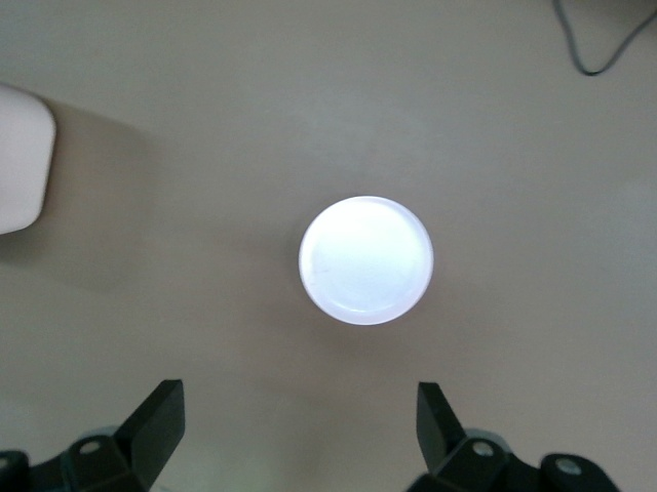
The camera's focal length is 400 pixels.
Q: how far in front of the tool tip is the pink plate @ column 365, row 259, along the approach
Give it in cm.
A: Around 40.7 centimeters forward.
Q: The pink plate @ column 365, row 259: left or right of the hand?
A: Right.
